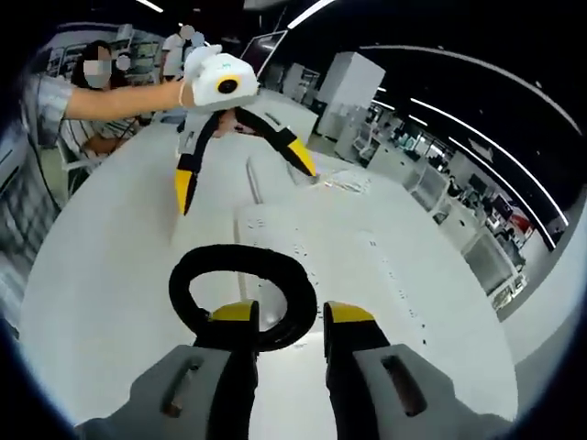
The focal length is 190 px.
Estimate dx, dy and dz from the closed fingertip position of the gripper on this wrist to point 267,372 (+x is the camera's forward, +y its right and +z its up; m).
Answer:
(0.023, -0.037, -0.101)

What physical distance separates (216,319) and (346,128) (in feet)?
13.405

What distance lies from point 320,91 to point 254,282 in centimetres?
495.9

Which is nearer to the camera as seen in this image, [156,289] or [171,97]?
[156,289]

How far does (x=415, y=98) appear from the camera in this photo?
11.511 ft

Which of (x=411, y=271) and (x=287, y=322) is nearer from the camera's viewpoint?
(x=287, y=322)

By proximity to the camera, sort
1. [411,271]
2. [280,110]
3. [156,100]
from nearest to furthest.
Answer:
[156,100], [411,271], [280,110]

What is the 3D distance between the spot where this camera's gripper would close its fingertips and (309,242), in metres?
0.198

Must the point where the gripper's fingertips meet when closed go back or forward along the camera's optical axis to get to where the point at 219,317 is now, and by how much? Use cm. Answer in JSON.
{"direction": "back", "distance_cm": 4.2}

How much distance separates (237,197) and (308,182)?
201mm

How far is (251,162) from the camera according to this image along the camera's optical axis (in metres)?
0.471

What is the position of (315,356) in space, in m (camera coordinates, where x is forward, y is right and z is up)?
(0.180, 0.026, -0.156)

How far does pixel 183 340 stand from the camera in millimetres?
144

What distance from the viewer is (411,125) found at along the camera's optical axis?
391.3 cm

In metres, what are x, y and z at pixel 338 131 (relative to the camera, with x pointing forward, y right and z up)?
(3.992, 1.052, 1.980)

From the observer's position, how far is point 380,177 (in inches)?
33.65

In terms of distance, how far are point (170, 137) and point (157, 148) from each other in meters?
0.084

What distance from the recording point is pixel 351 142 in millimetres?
3454

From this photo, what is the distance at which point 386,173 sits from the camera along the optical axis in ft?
8.371

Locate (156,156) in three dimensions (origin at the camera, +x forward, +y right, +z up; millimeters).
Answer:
(350, -313, 145)

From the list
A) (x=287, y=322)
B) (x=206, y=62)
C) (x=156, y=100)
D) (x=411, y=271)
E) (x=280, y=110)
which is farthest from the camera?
(x=280, y=110)

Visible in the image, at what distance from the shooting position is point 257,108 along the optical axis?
22.3cm

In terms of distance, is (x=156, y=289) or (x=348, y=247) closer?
(x=156, y=289)

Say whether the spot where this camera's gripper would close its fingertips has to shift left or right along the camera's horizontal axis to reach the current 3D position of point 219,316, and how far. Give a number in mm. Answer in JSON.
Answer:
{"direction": "left", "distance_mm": 49}

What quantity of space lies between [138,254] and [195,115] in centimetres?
19.2

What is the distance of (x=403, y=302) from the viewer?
11.32 inches

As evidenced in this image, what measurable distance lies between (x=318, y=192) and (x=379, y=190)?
1.117ft
